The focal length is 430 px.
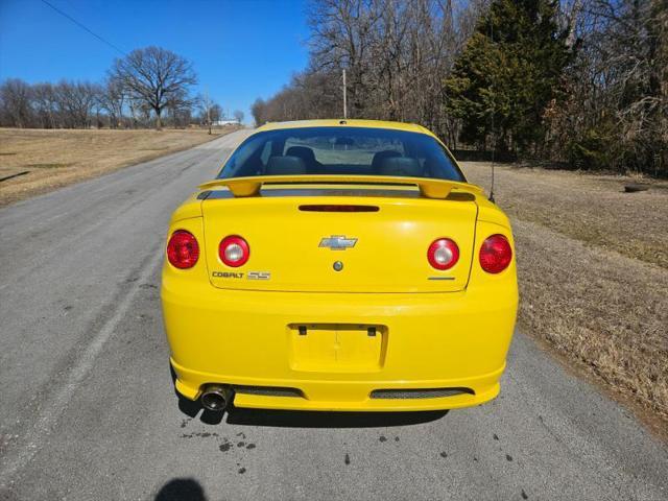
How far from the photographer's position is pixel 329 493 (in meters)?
1.95

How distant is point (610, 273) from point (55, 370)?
540cm

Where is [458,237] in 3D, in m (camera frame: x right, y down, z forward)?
(0.59, -0.06, 2.02)

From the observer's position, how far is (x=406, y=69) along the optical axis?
3334 cm

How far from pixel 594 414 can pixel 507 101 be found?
19.9 meters

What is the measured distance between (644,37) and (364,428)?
17.5 metres

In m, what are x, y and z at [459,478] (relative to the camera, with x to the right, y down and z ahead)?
(0.60, 1.09, 2.04)

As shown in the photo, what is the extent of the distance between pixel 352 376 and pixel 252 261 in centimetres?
71

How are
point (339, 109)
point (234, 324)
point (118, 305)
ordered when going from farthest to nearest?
point (339, 109), point (118, 305), point (234, 324)

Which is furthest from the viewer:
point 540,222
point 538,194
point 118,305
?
point 538,194

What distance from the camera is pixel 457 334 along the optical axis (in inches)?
77.6

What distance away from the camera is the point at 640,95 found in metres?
14.6

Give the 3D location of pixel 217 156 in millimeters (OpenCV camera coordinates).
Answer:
(-6905, -5605, 25422)

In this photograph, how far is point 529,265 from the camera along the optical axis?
5.12m

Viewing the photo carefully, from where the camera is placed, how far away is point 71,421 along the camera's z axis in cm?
240

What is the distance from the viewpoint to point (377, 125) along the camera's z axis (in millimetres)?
3393

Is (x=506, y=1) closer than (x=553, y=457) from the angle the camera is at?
No

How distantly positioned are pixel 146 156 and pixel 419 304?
89.9 feet

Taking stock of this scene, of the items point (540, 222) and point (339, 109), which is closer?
point (540, 222)

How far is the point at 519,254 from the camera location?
5.62 meters

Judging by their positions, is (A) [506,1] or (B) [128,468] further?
(A) [506,1]

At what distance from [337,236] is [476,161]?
23.5 metres

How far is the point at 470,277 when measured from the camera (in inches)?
80.0
